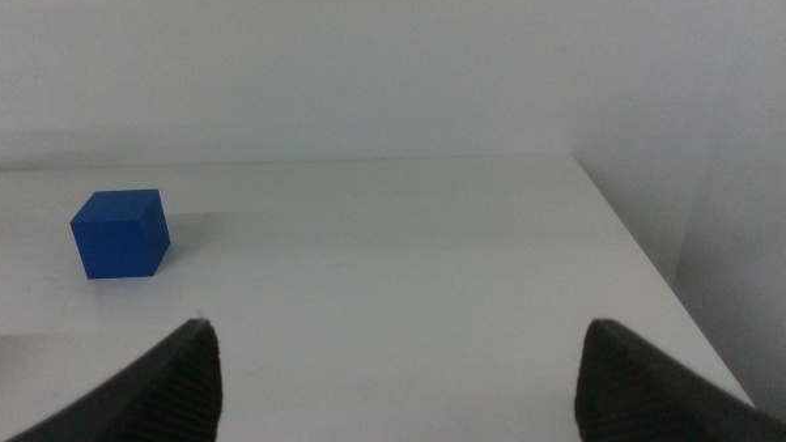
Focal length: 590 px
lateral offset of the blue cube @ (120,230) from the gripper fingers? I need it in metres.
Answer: left by 0.186
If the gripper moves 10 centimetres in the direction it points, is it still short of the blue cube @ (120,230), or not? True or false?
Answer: True
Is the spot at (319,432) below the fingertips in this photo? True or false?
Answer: True
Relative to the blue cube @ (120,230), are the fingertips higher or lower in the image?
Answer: Lower
